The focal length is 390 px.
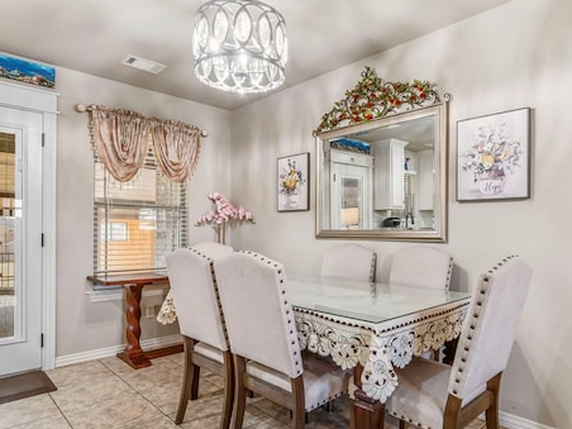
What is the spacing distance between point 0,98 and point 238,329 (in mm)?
2828

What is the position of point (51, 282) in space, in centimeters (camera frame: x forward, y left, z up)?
(333, 199, -58)

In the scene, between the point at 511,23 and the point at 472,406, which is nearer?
the point at 472,406

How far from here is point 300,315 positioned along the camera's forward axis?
6.04ft

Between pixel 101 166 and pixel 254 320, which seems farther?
pixel 101 166

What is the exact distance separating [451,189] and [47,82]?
3.37 metres

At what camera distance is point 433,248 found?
263 cm

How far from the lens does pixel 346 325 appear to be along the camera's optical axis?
1.62m

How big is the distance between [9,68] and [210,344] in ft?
9.23

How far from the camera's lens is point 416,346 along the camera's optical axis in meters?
1.70

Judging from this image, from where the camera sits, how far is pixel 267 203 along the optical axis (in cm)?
409

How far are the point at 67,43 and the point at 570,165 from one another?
11.5 feet

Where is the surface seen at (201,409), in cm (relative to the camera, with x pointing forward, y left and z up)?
(252, 55, -128)

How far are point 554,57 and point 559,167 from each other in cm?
63

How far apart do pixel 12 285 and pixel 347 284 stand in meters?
2.70

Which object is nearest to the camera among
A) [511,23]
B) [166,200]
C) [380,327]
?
[380,327]

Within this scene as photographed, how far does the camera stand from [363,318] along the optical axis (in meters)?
1.59

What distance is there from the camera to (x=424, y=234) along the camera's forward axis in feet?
8.83

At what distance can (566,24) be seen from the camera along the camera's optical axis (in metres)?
2.13

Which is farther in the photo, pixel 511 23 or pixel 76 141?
pixel 76 141

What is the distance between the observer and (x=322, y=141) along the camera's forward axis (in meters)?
3.50

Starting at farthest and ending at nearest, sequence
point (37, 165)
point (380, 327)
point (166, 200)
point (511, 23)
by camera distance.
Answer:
point (166, 200) > point (37, 165) > point (511, 23) > point (380, 327)

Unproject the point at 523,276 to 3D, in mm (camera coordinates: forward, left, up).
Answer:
(1615, -1015, -266)
